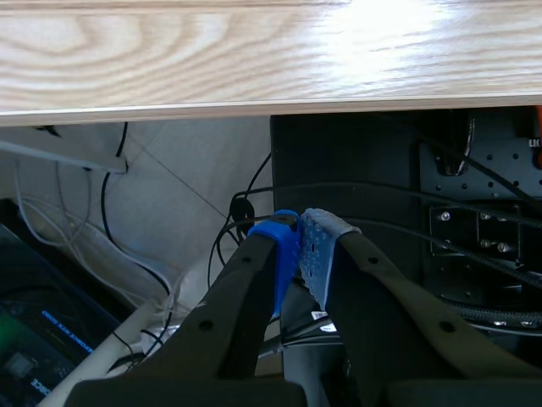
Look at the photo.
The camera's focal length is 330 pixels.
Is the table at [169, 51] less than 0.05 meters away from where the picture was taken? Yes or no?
No
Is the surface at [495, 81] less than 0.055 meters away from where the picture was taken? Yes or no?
No
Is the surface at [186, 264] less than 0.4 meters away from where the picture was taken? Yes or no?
No
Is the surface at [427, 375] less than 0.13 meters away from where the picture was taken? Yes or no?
Yes
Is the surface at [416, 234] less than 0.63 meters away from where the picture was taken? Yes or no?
Yes
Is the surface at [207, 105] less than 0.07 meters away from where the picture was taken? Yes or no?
No
